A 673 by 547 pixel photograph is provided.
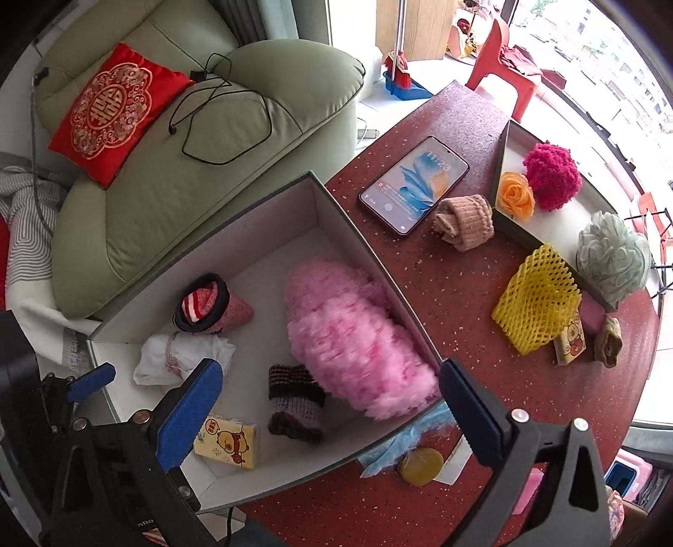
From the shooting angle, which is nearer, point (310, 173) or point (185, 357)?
point (310, 173)

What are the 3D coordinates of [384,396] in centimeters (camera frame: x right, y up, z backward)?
(3.5, -7.1, -15.4)

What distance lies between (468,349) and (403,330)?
0.130 m

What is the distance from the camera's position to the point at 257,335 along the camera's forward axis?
263mm

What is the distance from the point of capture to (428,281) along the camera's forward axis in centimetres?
26.9

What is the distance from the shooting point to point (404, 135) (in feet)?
1.023

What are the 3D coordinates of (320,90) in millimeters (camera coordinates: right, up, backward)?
(-19, 418, -433)

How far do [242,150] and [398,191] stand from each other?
343 millimetres

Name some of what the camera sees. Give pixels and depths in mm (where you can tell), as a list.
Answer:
- yellow foam net [536, 299]
- tabletop [454, 290]: 264 mm

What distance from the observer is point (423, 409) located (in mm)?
158

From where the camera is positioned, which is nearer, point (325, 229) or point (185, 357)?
point (185, 357)

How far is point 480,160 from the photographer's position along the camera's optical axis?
0.976ft

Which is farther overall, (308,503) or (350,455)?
(308,503)

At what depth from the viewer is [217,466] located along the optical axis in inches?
9.23

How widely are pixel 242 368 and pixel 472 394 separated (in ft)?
0.774

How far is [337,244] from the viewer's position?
0.260m

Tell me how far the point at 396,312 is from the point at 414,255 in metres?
0.115

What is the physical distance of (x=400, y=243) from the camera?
28.0 centimetres
